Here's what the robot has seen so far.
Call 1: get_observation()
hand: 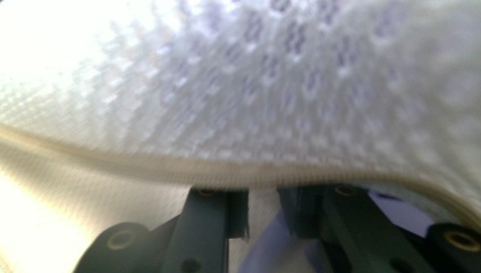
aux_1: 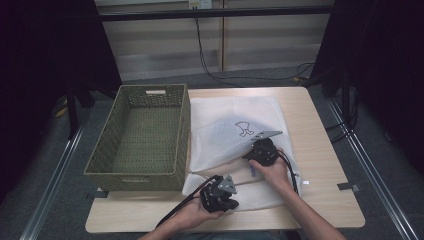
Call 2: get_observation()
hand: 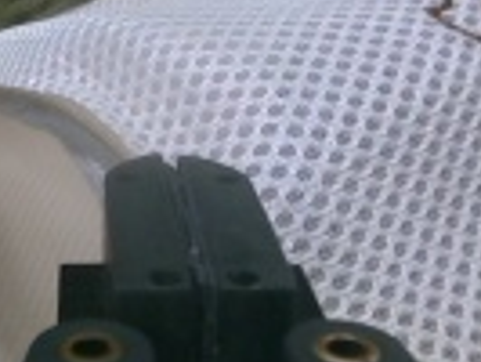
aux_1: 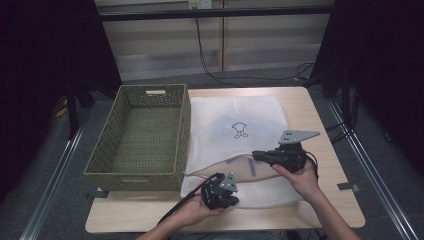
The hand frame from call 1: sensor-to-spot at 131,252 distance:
54 mm
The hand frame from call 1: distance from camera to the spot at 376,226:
58 mm
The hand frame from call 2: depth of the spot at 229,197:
100 mm
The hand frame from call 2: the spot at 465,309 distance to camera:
181 mm
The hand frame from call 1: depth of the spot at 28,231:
98 mm
